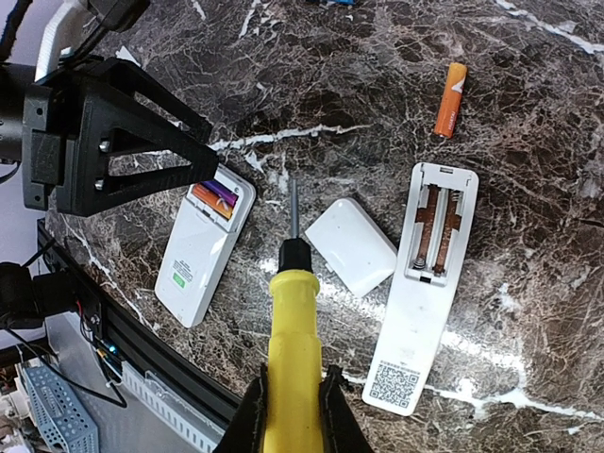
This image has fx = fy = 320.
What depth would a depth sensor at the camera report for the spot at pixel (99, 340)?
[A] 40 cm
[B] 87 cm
[A] 40 cm
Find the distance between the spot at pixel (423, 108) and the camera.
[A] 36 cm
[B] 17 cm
[B] 17 cm
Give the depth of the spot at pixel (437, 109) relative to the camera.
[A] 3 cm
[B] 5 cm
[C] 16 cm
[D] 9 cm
[C] 16 cm
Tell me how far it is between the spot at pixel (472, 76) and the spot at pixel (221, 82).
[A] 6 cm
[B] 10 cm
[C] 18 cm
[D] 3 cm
[C] 18 cm
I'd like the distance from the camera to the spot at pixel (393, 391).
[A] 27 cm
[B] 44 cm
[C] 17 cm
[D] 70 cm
[C] 17 cm
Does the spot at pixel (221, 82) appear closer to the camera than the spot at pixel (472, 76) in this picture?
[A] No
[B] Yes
[A] No
